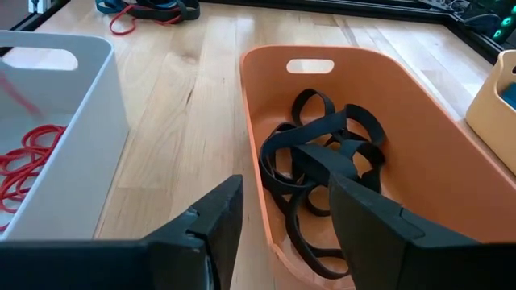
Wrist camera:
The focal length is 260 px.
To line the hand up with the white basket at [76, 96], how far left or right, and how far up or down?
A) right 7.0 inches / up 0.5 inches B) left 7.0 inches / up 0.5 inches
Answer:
B
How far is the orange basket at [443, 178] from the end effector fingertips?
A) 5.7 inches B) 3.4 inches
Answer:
A
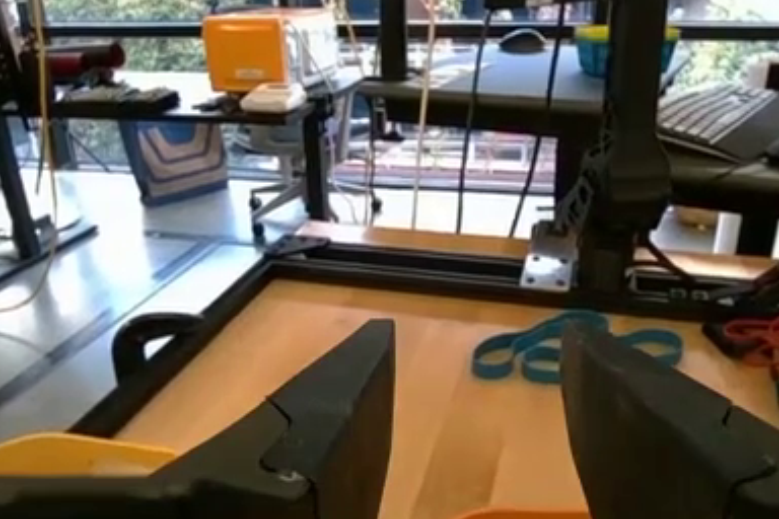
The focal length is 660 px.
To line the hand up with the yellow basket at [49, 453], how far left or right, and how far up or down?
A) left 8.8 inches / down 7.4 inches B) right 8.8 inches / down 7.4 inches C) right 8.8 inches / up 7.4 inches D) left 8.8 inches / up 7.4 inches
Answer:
A
